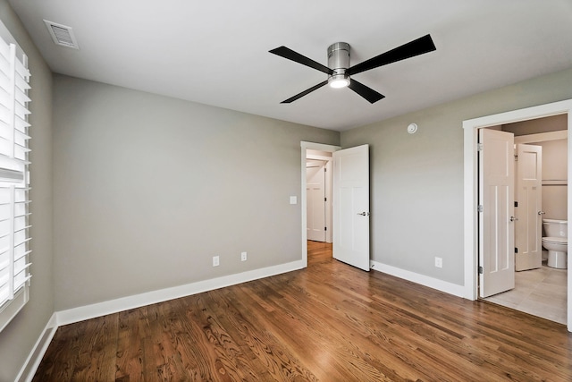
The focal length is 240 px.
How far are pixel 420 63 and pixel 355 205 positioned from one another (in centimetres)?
235

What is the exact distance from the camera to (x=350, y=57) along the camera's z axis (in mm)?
2031

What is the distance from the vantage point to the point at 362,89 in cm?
203

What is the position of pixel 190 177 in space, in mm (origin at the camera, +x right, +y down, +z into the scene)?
(-1187, -167, 2990)

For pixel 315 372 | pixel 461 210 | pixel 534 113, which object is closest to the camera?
pixel 315 372

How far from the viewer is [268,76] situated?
2.35 m

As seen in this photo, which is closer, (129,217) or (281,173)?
(129,217)

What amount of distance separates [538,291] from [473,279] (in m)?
1.00

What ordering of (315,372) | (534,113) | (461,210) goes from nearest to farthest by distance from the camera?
(315,372)
(534,113)
(461,210)

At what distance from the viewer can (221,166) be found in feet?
10.6

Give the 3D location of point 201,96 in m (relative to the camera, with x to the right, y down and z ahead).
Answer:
(-1.00, -1.12, 2.84)

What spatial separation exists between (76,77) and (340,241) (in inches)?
164

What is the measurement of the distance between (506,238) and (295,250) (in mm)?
2808

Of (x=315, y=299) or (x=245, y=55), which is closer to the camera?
(x=245, y=55)

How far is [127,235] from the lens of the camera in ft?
8.55

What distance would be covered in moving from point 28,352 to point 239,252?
6.77ft

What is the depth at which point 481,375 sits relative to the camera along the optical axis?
1665 mm

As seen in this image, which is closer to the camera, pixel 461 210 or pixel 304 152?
pixel 461 210

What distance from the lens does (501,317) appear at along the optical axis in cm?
243

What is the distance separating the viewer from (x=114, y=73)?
90.0 inches

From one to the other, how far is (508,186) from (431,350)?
243 cm

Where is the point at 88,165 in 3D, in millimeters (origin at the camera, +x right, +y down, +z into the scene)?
(-1994, -261, 2416)

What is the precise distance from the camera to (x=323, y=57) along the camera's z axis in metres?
2.02
